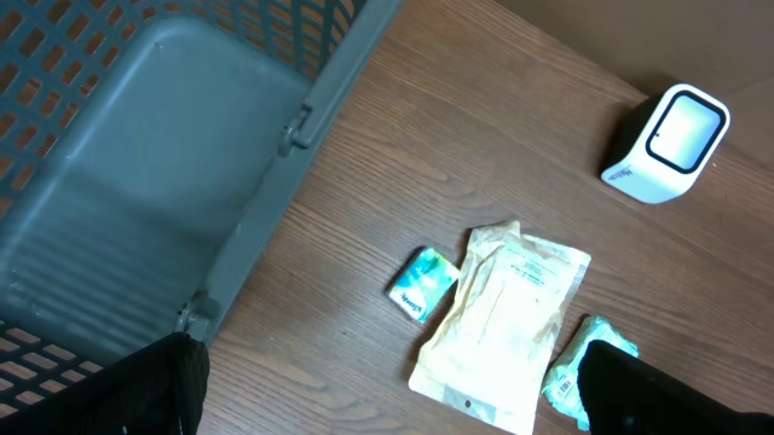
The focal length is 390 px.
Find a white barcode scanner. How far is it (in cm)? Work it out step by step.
Location: (675, 126)
Endpoints: (627, 119), (702, 167)
Span in the image = √((702 - 627)² + (167 - 119)²) = 89 px
Real span ≈ 10.4 cm
Depth = focal length × real span / span in the image = 390 × 10.4 / 89 = 45.6 cm
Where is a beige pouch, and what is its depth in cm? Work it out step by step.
Location: (485, 355)
Endpoints: (454, 302), (554, 344)
Span in the image = √((554 - 454)² + (344 - 302)²) = 108 px
Real span ≈ 12.7 cm
Depth = focal length × real span / span in the image = 390 × 12.7 / 108 = 45.9 cm
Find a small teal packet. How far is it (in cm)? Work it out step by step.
Location: (428, 277)
Endpoints: (403, 310), (443, 257)
Span in the image = √((443 - 403)² + (310 - 257)²) = 66 px
Real span ≈ 7.4 cm
Depth = focal length × real span / span in the image = 390 × 7.4 / 66 = 43.7 cm
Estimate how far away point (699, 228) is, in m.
0.533
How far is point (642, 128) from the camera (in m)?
0.467
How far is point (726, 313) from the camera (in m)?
0.521
